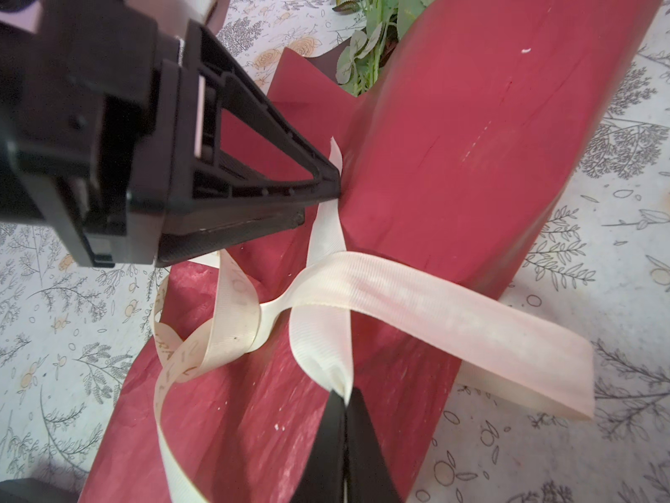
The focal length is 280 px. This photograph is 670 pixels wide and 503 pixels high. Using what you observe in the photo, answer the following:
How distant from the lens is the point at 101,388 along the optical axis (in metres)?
0.228

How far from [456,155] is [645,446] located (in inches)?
5.36

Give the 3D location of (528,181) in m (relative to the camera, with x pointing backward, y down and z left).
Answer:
(-0.112, -0.027, -0.079)

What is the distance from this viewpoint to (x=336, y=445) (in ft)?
0.230

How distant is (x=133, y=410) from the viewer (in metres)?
0.170

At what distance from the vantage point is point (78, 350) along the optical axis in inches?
9.94

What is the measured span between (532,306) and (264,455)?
0.464 feet

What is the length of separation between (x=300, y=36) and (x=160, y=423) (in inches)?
13.67

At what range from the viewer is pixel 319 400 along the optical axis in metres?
0.108

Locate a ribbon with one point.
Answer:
(383,283)

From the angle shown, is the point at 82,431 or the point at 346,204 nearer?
the point at 346,204

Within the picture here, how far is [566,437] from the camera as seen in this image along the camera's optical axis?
122 mm

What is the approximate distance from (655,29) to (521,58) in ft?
0.477

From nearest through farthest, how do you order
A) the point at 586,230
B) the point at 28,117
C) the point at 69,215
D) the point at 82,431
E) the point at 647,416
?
the point at 28,117
the point at 69,215
the point at 647,416
the point at 586,230
the point at 82,431

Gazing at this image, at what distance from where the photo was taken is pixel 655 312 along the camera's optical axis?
0.409 ft

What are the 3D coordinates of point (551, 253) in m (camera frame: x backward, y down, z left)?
(-0.148, 0.001, -0.117)

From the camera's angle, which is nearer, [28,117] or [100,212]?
[28,117]

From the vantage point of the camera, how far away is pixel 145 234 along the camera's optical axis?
0.304ft
